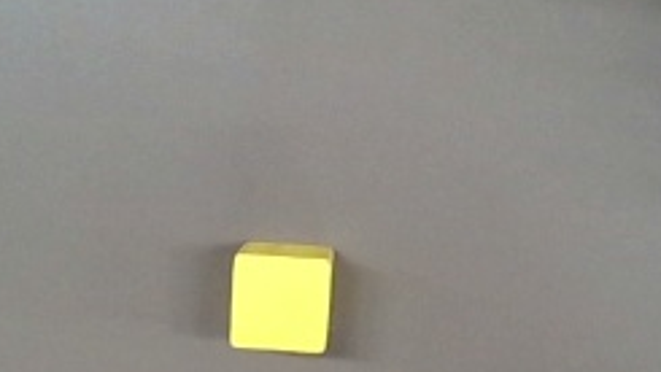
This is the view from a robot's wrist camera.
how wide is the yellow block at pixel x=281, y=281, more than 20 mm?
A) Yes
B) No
A
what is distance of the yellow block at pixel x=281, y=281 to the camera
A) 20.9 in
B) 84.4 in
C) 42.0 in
A
